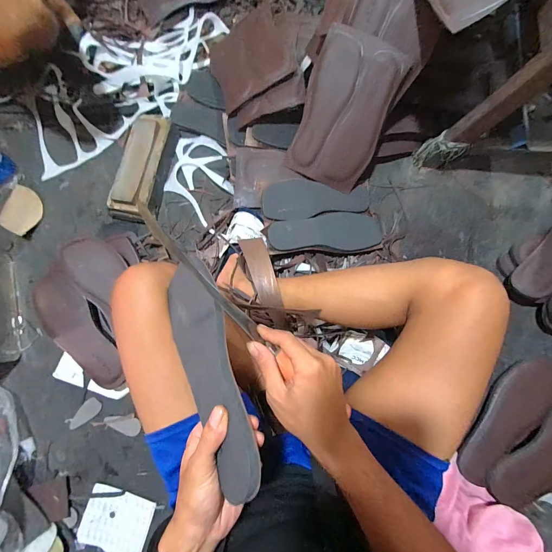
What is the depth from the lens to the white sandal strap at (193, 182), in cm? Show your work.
Edge pixels: (212, 139), (182, 240)
Physical span across the line of sight: about 24.1 cm
Apparent span = sqrt((212 - 182)^2 + (240 - 139)^2) = 105 px
Focal length: about 300 px
Distance = focal length * physical span / apparent span = 300 * 24.1 / 105 = 68.9 cm
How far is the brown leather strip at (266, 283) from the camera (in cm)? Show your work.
Edge pixels: (250, 239), (279, 329)
Physical span across the line of sight: about 16.3 cm
Apparent span = sqrt((279 - 250)^2 + (329 - 239)^2) = 95 px
Distance = focal length * physical span / apparent span = 300 * 16.3 / 95 = 51.5 cm
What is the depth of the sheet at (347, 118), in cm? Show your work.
Edge pixels: (374, 36), (314, 180)
Physical span across the line of sight: about 30.2 cm
Apparent span = sqrt((374 - 314)^2 + (180 - 36)^2) = 156 px
Distance = focal length * physical span / apparent span = 300 * 30.2 / 156 = 58.1 cm
